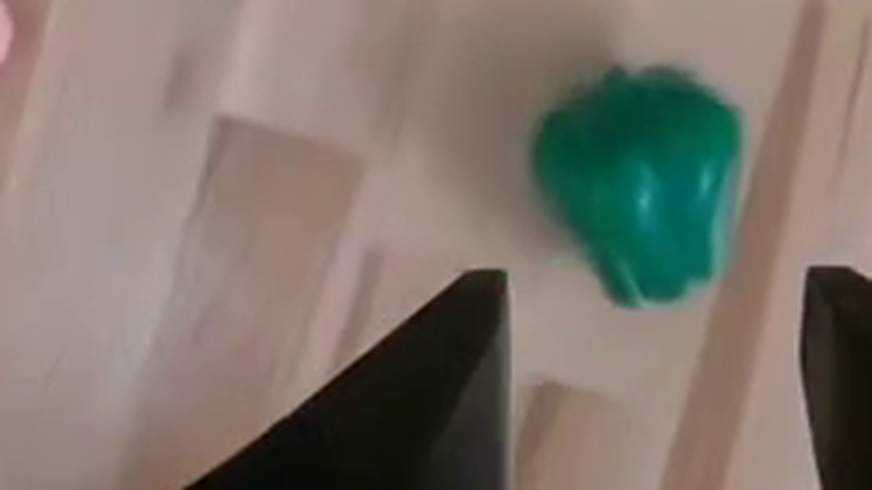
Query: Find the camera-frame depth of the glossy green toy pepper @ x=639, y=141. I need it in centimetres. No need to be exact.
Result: The glossy green toy pepper @ x=639, y=141 is at a depth of 25 centimetres.
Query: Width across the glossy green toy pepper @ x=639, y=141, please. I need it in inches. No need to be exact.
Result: A gripper closing on the glossy green toy pepper @ x=639, y=141 needs an opening of about 2 inches.
